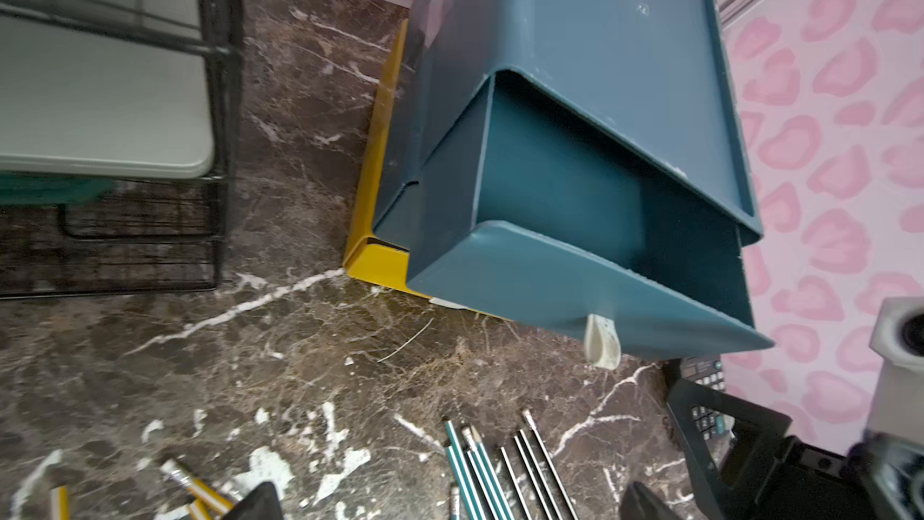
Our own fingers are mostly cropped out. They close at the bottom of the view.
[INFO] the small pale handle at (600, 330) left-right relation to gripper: right
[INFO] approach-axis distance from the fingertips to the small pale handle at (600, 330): 8.2 cm
